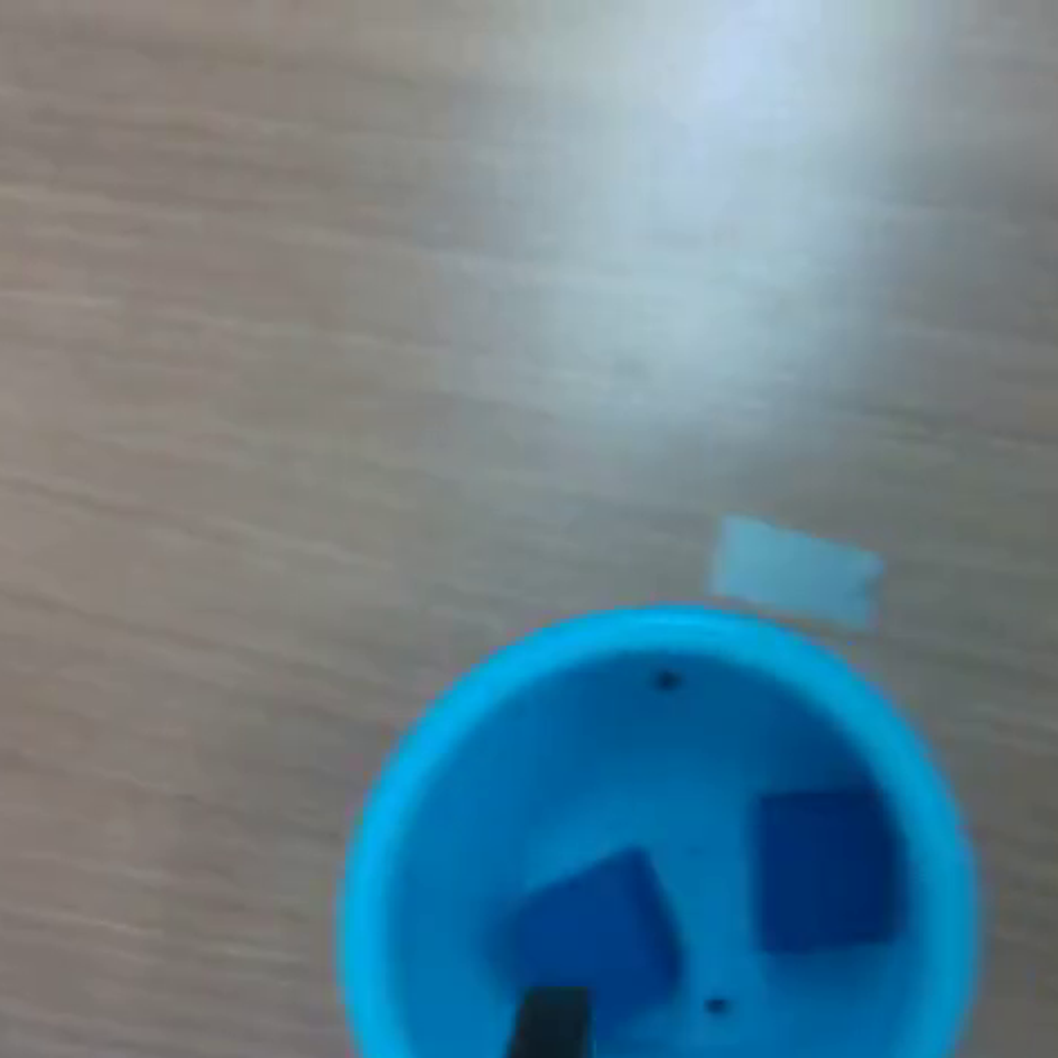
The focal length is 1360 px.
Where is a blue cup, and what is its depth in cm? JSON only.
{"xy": [610, 734], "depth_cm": 28.4}
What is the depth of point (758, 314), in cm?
28.7
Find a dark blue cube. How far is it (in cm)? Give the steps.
Pixel: (826, 846)
Edge pixels: (824, 792), (829, 949)
Size in pixels = sqrt((829 - 824)^2 + (949 - 792)^2) = 157 px
True size ≈ 2.9 cm
Depth = focal length * true size / size in pixels = 1360 * 2.9 / 157 = 25.1 cm
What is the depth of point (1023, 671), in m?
0.28
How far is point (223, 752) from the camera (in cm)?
29.8
